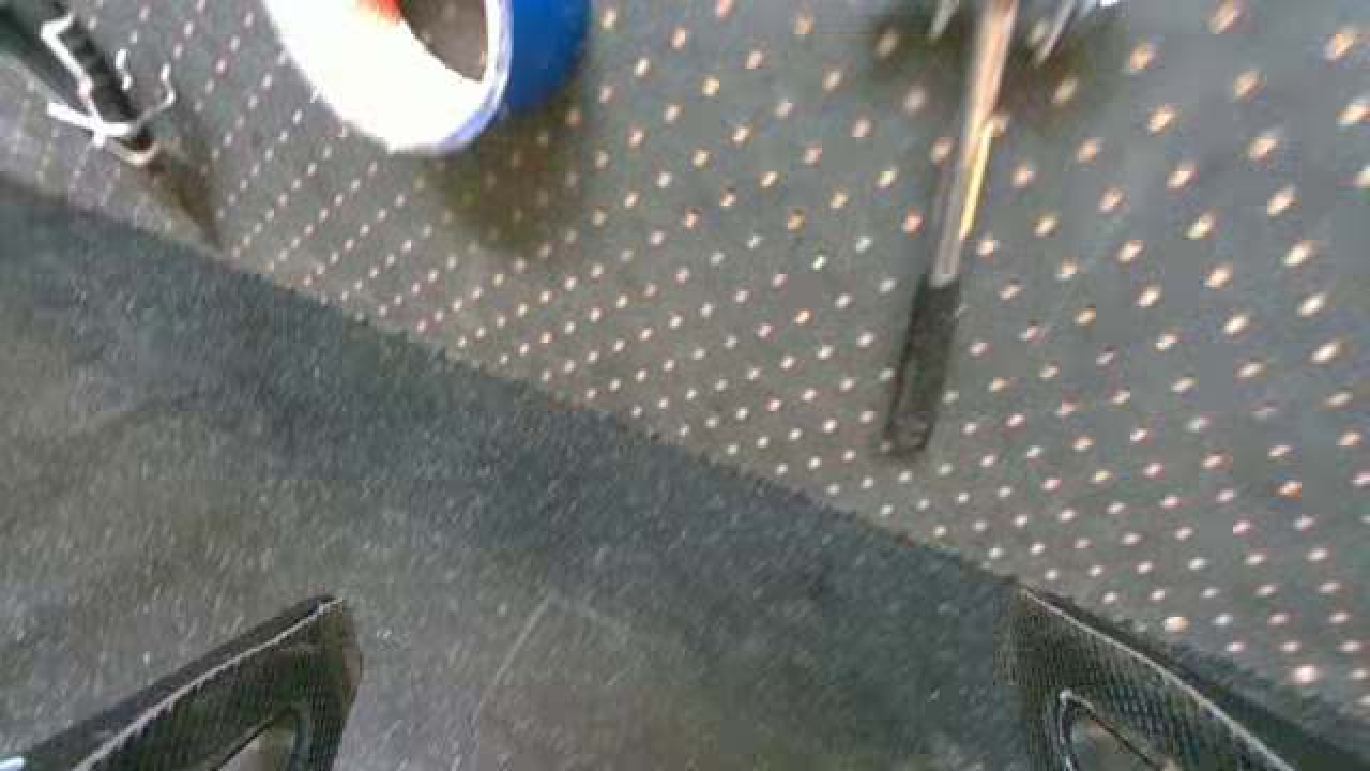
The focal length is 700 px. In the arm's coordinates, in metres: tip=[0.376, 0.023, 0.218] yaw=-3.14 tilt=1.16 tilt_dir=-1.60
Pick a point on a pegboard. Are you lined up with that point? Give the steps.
Pegboard: at (664, 249)
Spot straight below the gripper: (678, 747)
Gap right in the image ≈ -0.013 m
Gap up in the image ≈ 0.148 m
Image right, in the arm's axes = (cos(yaw), sin(yaw)) = (cos(-3.14), sin(-3.14)) = (-1.000, -0.002)
Image up, in the arm's axes = (-sin(yaw), cos(yaw)) = (0.002, -1.000)
Move = gap right × image right + gap up × image up = -0.013 × (-1.000, -0.002) + 0.148 × (0.002, -1.000) = (0.013, -0.148) m
Target = tip + move = (0.376, 0.023) + (0.013, -0.148) = (0.389, -0.125) m
Length of the move = √(0.013² + (-0.148)²) = 0.149 m
Lined up (within 0.02 m)? 0.149 ≥ 0.02, so no
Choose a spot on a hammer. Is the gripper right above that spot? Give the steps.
Hammer: at (925, 363)
Spot straight below the gripper: (678, 747)
Gap right in the image ≈ 0.079 m
Gap up in the image ≈ 0.113 m
Image right, in the arm's axes = (cos(yaw), sin(yaw)) = (cos(-3.14), sin(-3.14)) = (-1.000, -0.002)
Image up, in the arm's axes = (-sin(yaw), cos(yaw)) = (0.002, -1.000)
Move = gap right × image right + gap up × image up = 0.079 × (-1.000, -0.002) + 0.113 × (0.002, -1.000) = (-0.079, -0.113) m
Target = tip + move = (0.376, 0.023) + (-0.079, -0.113) = (0.297, -0.090) m
Length of the move = √((-0.079)² + (-0.113)²) = 0.138 m
Lined up (within 0.02 m)? 0.138 ≥ 0.02, so no
